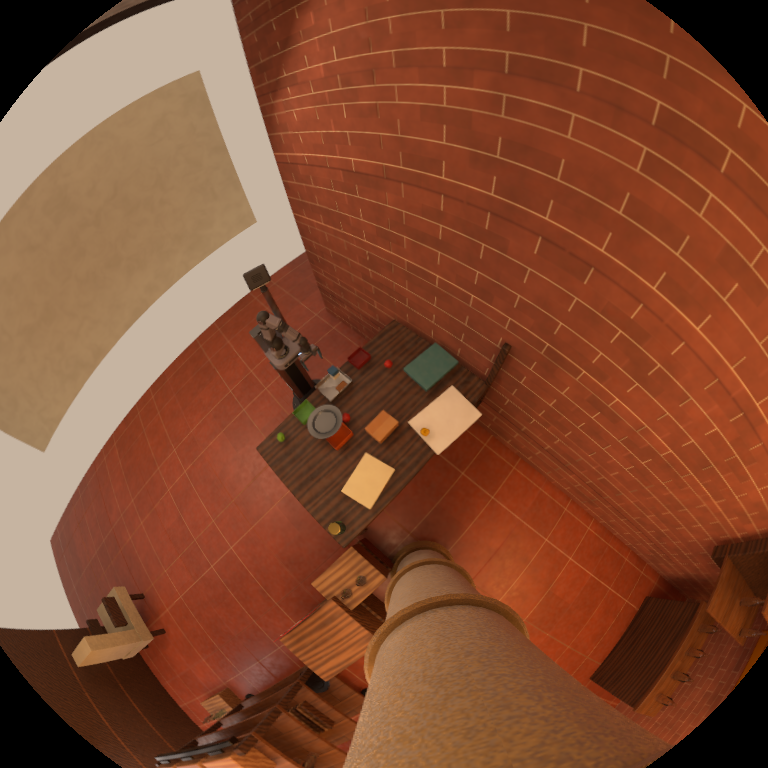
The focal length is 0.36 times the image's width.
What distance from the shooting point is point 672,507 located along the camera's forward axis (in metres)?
1.07

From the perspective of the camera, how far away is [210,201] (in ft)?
12.62

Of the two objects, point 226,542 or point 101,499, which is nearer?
point 226,542

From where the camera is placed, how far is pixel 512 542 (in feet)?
6.74

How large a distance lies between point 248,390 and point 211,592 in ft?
7.72

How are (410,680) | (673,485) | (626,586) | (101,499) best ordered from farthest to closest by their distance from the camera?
(101,499) > (626,586) > (673,485) > (410,680)

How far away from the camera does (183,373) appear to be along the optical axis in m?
3.23

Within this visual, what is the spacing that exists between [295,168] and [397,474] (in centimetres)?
233.5

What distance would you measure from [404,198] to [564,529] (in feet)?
9.73

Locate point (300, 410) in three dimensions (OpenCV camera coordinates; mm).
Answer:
(-606, 192, 1966)

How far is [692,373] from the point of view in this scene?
0.66 metres

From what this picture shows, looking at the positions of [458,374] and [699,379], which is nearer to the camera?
[699,379]

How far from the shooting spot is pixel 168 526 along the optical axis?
2.27m

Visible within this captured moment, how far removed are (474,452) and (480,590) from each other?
4.300 feet

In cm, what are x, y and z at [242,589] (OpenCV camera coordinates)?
(-139.2, 202.1, 198.4)

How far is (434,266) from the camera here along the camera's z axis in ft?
5.01

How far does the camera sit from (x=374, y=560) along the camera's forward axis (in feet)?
5.71

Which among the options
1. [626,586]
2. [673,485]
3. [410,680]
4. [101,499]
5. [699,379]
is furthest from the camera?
[101,499]

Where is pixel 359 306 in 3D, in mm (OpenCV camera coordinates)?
(-239, -757, 2657)

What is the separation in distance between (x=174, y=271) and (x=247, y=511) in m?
4.85

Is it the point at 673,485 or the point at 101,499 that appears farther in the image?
the point at 101,499

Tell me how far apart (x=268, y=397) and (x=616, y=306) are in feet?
10.17

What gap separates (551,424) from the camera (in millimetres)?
1720
